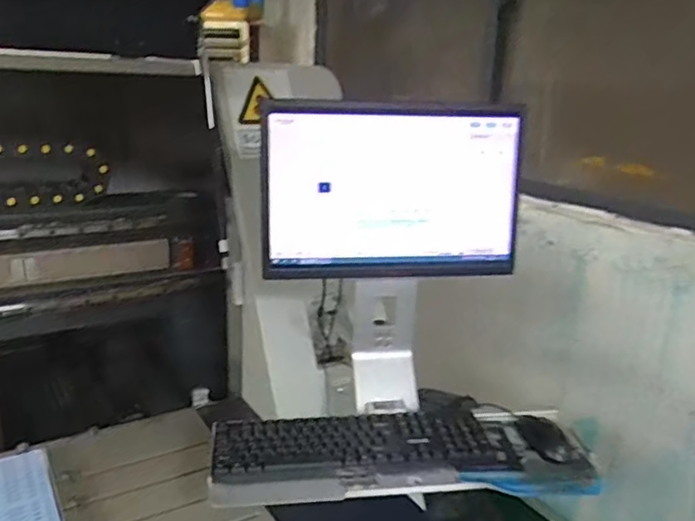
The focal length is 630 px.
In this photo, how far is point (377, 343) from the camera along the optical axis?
1.155 m

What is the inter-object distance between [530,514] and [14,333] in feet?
5.264

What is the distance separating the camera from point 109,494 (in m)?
1.023

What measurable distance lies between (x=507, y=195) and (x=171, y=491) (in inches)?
29.80

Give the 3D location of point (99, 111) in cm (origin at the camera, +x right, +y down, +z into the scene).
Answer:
(-79.9, -47.9, 201.3)

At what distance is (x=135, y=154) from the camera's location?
205.1 cm

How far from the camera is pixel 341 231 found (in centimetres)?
105.4

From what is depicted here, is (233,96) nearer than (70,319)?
Yes

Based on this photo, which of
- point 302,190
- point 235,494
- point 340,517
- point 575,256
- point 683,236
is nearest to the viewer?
point 235,494

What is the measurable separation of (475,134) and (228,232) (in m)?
0.549

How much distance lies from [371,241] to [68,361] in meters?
1.276

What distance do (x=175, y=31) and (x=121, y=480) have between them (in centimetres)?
90.9

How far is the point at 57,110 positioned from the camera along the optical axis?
6.580 ft

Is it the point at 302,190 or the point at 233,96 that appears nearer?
the point at 302,190

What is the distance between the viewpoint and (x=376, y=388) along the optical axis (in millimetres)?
1131

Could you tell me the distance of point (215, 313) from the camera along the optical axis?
1.662m

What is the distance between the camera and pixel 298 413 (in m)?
1.248

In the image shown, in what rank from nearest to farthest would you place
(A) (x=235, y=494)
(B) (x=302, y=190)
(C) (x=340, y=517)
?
(A) (x=235, y=494) → (B) (x=302, y=190) → (C) (x=340, y=517)

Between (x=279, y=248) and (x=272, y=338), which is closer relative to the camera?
(x=279, y=248)

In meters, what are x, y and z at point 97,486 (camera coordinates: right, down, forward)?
(-0.415, 0.375, 1.038)

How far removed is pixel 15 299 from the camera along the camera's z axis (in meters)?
1.412

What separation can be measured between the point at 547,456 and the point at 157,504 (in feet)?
2.075

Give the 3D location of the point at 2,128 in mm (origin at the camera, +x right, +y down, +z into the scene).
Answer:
(-1101, -422, 1994)
